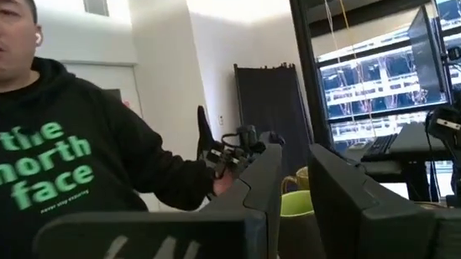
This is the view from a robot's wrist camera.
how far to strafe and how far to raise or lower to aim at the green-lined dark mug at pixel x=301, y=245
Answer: right: 2.5 cm / down: 21.6 cm
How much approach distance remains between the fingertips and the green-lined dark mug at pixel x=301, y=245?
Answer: around 15.6 cm
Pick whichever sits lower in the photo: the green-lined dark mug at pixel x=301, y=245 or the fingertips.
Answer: the green-lined dark mug at pixel x=301, y=245
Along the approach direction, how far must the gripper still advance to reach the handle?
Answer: around 35.7 cm
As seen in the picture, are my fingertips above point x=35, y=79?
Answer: no
